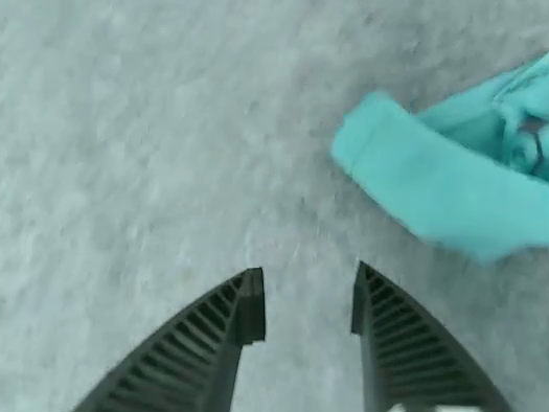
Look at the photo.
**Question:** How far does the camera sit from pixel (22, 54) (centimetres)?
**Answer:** 29.7 centimetres

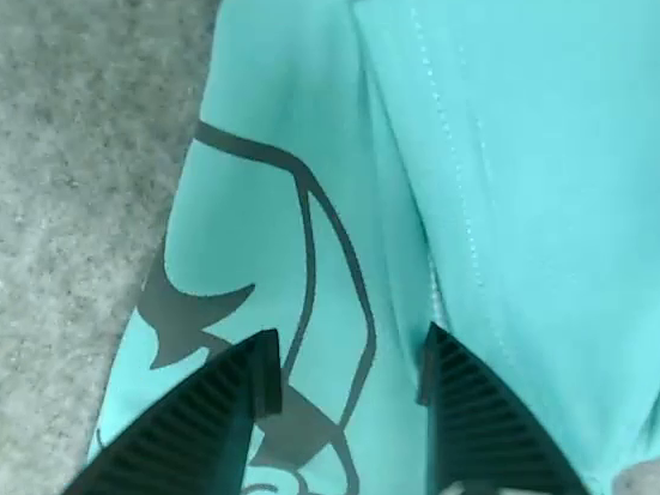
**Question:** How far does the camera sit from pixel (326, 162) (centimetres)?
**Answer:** 12.2 centimetres

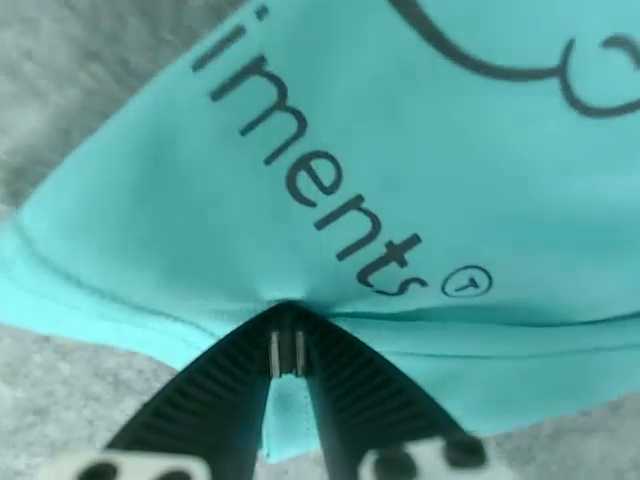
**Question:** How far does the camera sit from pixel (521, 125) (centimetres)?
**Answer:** 9.9 centimetres

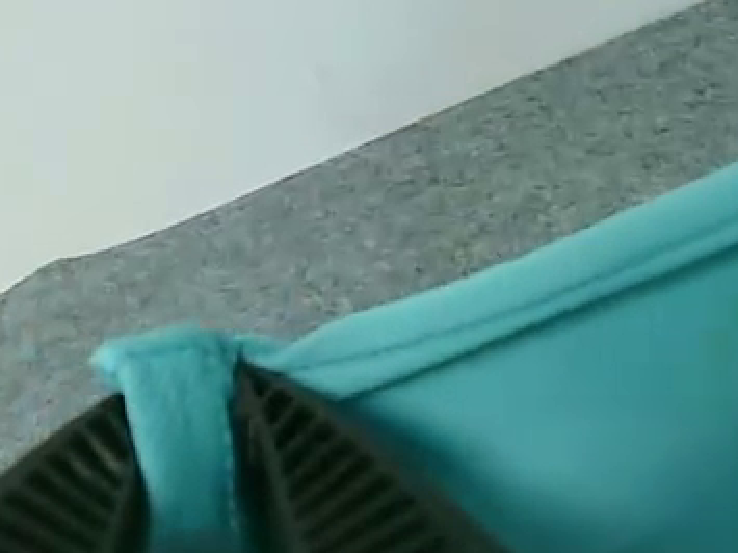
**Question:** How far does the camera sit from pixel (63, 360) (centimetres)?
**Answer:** 43.4 centimetres

